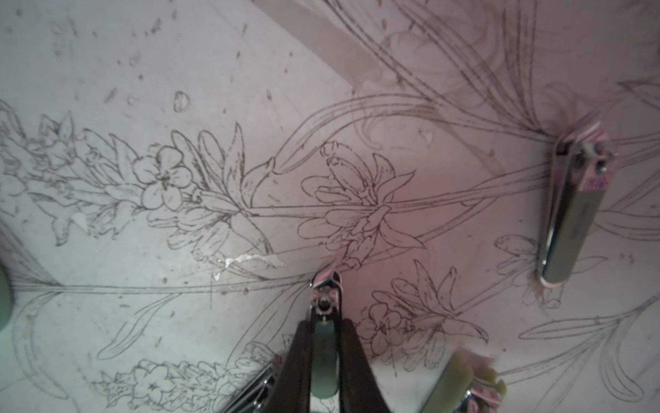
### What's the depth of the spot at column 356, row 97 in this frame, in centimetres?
8.2 centimetres

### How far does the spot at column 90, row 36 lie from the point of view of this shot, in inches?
3.0 inches

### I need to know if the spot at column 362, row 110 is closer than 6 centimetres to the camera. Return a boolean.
false

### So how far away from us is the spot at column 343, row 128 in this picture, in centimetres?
8.4 centimetres

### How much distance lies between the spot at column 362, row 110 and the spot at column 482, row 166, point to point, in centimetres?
5.0 centimetres

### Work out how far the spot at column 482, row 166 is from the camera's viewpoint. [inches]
3.4 inches

